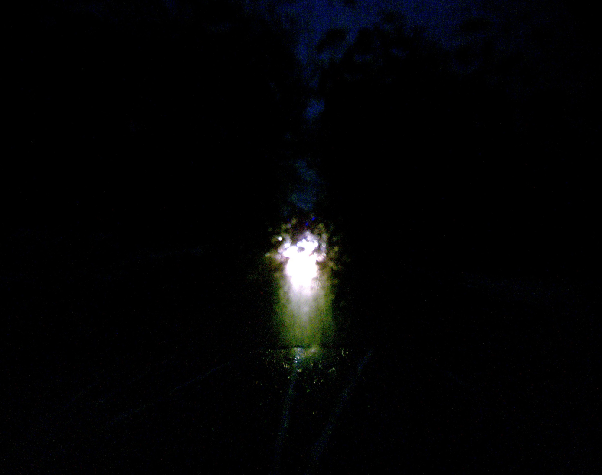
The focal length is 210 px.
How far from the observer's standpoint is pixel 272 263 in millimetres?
13872

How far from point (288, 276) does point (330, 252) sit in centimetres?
1447

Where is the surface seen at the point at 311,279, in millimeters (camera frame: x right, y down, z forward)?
(383, 1666, 8807)

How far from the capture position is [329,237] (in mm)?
71556

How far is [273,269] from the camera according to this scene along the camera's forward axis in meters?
11.8

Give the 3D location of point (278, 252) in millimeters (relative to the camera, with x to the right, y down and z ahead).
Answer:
(-2842, 1513, 25506)

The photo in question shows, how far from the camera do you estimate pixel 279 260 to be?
1592 centimetres

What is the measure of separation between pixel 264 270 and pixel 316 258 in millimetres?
7284

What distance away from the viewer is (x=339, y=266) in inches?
497

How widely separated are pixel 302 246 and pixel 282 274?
913cm

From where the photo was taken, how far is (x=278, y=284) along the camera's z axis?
26.0 ft

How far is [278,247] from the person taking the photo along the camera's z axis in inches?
1075

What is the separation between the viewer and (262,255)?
13.4m

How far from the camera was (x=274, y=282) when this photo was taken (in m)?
8.41

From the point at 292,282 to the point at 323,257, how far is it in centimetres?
1076

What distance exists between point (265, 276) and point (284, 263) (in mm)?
5101

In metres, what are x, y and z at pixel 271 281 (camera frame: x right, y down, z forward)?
(-1.21, 1.67, 8.41)
